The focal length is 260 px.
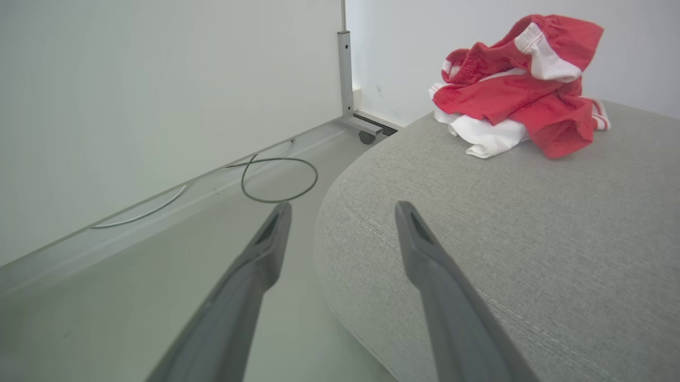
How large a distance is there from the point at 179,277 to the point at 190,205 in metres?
0.283

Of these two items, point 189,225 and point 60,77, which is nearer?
point 60,77

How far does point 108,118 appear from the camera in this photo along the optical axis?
1.793 feet

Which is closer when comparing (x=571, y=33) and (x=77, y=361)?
(x=571, y=33)

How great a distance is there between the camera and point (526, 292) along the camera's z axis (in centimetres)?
20.0

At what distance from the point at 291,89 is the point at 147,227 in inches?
23.35

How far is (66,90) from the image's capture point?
478 millimetres

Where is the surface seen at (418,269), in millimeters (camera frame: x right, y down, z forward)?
(25, 22, 83)

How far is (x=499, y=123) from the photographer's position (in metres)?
0.306

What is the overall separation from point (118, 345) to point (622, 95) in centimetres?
114.8

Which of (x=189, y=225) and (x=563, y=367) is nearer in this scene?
(x=563, y=367)

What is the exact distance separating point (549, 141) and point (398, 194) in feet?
0.567

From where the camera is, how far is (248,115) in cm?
76.6

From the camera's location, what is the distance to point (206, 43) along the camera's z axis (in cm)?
61.3

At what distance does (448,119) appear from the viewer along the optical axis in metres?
0.381

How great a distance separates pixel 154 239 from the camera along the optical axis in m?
0.688

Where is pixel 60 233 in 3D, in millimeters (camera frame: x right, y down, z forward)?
(-669, 75, 577)

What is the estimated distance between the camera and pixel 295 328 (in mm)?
464

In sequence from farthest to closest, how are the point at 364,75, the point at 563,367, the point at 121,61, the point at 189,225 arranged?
the point at 364,75
the point at 189,225
the point at 121,61
the point at 563,367

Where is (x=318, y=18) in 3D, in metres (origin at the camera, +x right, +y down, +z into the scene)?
(-0.069, -0.562, 0.772)

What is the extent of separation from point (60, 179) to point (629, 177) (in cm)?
95.4

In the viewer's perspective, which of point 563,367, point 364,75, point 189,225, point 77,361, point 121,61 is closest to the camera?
point 563,367

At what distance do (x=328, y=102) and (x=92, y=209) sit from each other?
2.491ft
